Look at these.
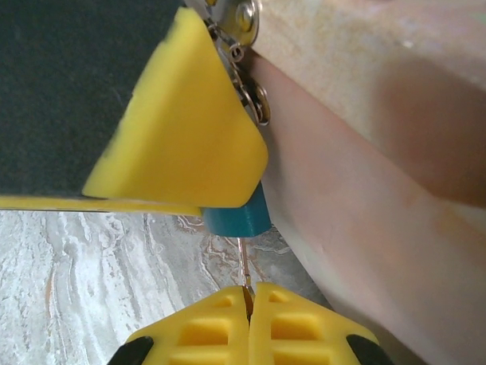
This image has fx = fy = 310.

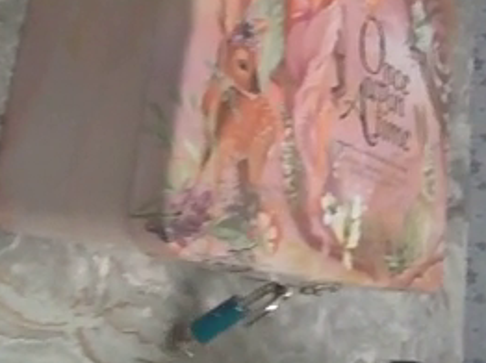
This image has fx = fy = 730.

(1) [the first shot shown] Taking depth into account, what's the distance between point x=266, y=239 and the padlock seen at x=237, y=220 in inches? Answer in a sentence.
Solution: The segment joining point x=266, y=239 and the padlock seen at x=237, y=220 has a length of 2.7 in.
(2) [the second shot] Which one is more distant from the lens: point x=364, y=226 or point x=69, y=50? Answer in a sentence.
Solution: Between point x=364, y=226 and point x=69, y=50, the more distant from the lens is point x=364, y=226.
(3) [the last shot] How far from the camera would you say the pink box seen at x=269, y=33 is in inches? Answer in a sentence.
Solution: The estimated depth of the pink box seen at x=269, y=33 from the camera is 10.4 in.
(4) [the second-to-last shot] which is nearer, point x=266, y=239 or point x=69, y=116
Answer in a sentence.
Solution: From the camera's viewpoint, the closer of point x=266, y=239 and point x=69, y=116 is point x=69, y=116.
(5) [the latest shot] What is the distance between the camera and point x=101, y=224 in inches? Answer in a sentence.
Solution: From where the picture was taken, point x=101, y=224 is about 9.2 in away.
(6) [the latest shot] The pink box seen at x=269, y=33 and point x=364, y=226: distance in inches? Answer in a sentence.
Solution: The 3D distance between the pink box seen at x=269, y=33 and point x=364, y=226 comes to 4.3 in.
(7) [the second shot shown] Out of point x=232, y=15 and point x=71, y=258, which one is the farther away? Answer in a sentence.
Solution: Comparing point x=71, y=258 and point x=232, y=15, the more distant object is point x=71, y=258.
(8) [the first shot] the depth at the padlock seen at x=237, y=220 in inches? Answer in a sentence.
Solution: Measured from the camera, the padlock seen at x=237, y=220 is 3.1 in away.
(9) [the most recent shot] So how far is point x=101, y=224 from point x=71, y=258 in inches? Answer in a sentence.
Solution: Point x=101, y=224 and point x=71, y=258 are 3.0 in apart.
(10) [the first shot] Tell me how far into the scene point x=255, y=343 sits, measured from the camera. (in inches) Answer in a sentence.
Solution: The distance between the lens and point x=255, y=343 is 2.4 in.
